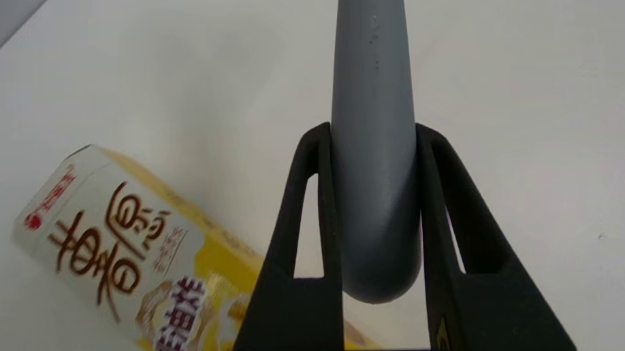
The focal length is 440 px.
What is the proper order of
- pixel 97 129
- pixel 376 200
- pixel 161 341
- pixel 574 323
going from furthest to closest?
1. pixel 97 129
2. pixel 574 323
3. pixel 161 341
4. pixel 376 200

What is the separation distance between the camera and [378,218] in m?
0.107

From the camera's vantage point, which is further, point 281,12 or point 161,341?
point 281,12

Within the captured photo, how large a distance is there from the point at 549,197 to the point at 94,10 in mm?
317

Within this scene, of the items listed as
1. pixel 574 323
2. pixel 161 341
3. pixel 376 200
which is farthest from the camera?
pixel 574 323

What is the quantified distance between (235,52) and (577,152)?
0.228 m

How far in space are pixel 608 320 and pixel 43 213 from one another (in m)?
0.318

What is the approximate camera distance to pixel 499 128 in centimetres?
27.1

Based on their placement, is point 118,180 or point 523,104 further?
point 523,104

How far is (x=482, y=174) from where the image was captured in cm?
26.9

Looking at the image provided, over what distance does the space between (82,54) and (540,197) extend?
30.7 cm

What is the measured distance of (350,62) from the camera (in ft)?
0.388

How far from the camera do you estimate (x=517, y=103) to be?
272 millimetres

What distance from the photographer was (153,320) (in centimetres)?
21.2

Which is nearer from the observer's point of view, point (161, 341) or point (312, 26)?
point (161, 341)

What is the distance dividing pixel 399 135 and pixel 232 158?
182 millimetres

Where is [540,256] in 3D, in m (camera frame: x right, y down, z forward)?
(0.141, 0.050, 0.262)

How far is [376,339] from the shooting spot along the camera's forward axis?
263mm

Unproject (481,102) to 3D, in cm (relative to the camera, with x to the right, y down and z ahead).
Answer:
(10.9, -4.7, 27.4)

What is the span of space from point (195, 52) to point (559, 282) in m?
0.271

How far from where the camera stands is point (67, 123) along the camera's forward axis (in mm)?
287

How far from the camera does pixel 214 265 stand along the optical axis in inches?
8.39

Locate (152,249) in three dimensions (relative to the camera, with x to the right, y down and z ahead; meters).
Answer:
(-0.075, 0.035, 0.213)
